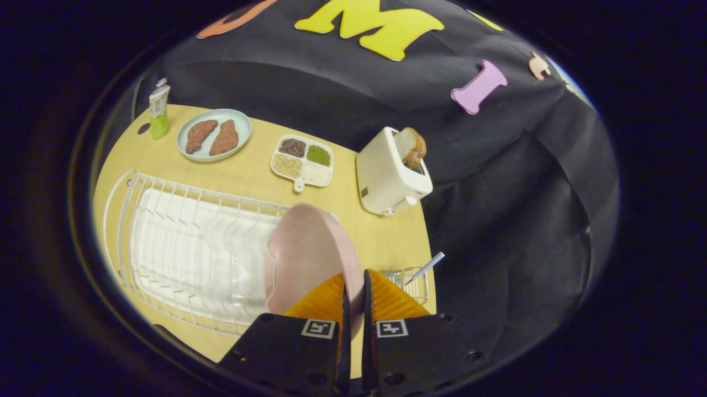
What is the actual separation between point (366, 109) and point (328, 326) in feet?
2.021

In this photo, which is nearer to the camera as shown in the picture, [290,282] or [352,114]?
[290,282]

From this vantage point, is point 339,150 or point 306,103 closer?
point 306,103

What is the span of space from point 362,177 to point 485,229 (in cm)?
66.8

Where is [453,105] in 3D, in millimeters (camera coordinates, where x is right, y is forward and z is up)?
(349, 484, 410)

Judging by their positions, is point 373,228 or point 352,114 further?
point 352,114

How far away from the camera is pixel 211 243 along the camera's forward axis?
0.230 meters

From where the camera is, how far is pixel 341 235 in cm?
14.8

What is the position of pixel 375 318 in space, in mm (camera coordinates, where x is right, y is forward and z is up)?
(9, 76, -72)

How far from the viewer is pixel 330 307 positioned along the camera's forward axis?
86 mm

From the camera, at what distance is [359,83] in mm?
416

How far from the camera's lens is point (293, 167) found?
1.360 ft

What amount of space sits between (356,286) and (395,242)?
0.390 m

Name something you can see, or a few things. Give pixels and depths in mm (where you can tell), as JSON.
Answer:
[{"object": "small wire basket", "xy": [411, 281]}, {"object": "white wire dish rack", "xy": [188, 259]}, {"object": "yellow table", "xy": [243, 176], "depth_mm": 338}, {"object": "bread slice", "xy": [411, 146], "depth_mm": 402}, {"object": "pink plate", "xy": [309, 256], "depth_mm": 212}, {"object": "white toaster", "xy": [389, 173], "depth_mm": 391}]

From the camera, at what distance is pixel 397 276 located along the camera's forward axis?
1.174 ft

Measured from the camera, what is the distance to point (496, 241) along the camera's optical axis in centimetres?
61.4

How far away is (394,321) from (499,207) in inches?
34.16

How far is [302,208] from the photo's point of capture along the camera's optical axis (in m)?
0.207
